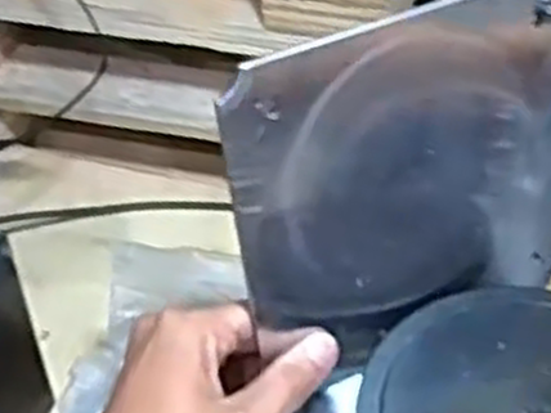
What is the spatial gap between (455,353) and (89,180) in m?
0.578

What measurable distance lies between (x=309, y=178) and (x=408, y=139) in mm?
50

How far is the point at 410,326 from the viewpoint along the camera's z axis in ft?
1.561

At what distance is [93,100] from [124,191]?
0.179 metres

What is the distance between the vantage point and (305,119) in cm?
41.3

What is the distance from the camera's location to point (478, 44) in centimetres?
43.4

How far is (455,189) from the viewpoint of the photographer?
470mm

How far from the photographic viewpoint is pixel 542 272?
1.704ft

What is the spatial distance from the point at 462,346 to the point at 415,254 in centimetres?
4.8

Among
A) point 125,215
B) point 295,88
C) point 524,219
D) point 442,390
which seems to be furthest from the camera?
point 125,215

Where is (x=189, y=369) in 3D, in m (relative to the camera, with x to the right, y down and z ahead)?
(-0.035, 0.067, 0.427)

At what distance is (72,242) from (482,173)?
0.523 metres

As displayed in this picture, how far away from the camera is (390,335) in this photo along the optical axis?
473mm

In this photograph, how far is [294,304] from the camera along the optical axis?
45.1 centimetres

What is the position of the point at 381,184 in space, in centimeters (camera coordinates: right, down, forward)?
(4.7, -1.0, 44.8)

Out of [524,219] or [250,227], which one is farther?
[524,219]

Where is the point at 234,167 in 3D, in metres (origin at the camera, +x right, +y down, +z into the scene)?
(-0.016, -0.015, 0.407)

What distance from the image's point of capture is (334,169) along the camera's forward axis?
1.412 ft

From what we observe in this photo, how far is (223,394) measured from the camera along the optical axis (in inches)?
17.17

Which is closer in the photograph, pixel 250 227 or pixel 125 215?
pixel 250 227

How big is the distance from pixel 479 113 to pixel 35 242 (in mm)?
544

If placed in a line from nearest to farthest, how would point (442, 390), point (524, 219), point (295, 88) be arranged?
1. point (295, 88)
2. point (442, 390)
3. point (524, 219)

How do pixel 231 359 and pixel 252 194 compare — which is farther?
pixel 231 359
